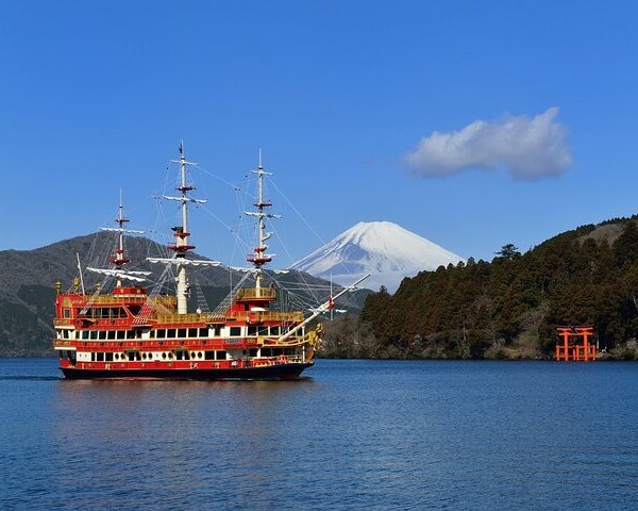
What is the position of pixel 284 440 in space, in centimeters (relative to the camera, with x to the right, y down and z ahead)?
(-201, 1075, 5975)

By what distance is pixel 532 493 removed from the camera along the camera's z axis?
43.6m

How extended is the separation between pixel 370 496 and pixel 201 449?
15.4 m

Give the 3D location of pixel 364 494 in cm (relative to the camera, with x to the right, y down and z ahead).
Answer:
(193, 1018, 4372)

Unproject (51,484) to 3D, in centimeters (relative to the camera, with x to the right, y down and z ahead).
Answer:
(-1193, 1022, 4572)

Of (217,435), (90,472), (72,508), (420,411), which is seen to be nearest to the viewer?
(72,508)

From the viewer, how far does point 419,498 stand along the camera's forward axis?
141 feet

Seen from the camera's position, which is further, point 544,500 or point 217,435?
point 217,435

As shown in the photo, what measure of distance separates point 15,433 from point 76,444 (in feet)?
27.3

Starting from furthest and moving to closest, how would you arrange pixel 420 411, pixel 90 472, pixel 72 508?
1. pixel 420 411
2. pixel 90 472
3. pixel 72 508

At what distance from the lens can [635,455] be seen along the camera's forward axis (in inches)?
2077

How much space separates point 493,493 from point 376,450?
12959 millimetres

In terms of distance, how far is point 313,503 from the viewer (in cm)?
4194

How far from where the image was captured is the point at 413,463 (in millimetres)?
51500

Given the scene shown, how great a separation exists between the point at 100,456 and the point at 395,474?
634 inches

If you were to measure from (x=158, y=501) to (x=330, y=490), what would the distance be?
24.3 ft

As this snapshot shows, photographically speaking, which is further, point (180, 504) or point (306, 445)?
point (306, 445)

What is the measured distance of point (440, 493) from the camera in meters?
43.8

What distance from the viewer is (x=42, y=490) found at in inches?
1754

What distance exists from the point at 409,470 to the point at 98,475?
14828mm

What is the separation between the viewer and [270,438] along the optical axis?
6075 centimetres

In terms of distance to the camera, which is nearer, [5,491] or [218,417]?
[5,491]

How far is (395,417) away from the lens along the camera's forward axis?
241 feet
